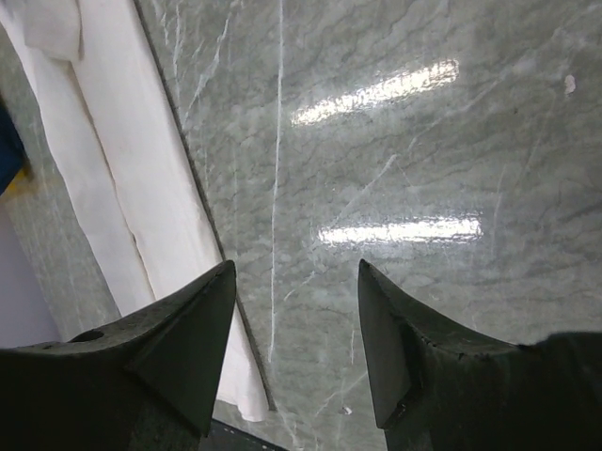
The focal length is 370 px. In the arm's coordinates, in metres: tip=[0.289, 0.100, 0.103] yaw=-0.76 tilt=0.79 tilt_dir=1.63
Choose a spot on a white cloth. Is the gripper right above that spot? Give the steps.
White cloth: pixel (107, 117)
Where the gripper would land: (393, 210)
Error right in the picture ≈ -0.305 m
Error up in the picture ≈ 0.040 m
Picture right, in the arm's axes = (cos(yaw), sin(yaw)) = (cos(-0.76), sin(-0.76)) = (0.725, -0.689)
Picture up, in the arm's axes = (-sin(yaw), cos(yaw)) = (0.689, 0.725)
Move = error right · picture right + error up · picture up = -0.305 · (0.725, -0.689) + 0.040 · (0.689, 0.725) = (-0.194, 0.239) m
Target = tip + move = (0.289, 0.100) + (-0.194, 0.239) = (0.095, 0.339) m
Distance to move = √((-0.194)² + 0.239²) = 0.308 m
Lined up (within 0.02 m)? 0.308 ≥ 0.02, so no
